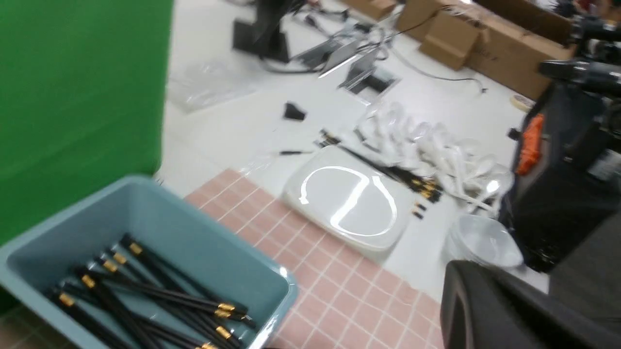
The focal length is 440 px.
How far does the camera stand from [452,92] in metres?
1.515

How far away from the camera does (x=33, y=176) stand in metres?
0.468

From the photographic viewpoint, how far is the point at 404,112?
1243mm

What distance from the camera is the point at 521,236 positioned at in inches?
35.59

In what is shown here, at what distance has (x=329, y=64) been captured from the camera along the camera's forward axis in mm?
1341

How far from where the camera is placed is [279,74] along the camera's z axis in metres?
1.220

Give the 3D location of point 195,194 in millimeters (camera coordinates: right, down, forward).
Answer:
(-213, 26, 797)

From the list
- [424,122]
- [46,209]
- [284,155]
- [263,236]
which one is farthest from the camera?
[424,122]

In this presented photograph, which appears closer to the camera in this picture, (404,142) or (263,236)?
(263,236)

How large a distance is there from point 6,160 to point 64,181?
9.2 centimetres

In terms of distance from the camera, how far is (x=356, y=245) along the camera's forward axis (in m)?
0.784

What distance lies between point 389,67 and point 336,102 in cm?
38.9

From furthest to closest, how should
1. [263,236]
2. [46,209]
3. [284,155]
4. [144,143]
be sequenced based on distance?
1. [284,155]
2. [263,236]
3. [144,143]
4. [46,209]

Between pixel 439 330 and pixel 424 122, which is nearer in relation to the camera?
pixel 439 330

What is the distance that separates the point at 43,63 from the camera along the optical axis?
396 mm

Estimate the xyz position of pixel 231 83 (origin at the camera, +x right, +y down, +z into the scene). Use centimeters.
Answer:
(-20.0, -23.7, 107.8)

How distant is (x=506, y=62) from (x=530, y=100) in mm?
172

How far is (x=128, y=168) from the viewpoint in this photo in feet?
2.017

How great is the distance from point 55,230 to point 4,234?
54 millimetres

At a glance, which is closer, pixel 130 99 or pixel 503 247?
pixel 130 99

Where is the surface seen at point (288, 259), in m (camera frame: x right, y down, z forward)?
(-0.040, 0.136, 0.747)

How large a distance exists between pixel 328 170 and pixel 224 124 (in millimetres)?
267

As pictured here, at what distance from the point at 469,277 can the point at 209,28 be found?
4.241ft
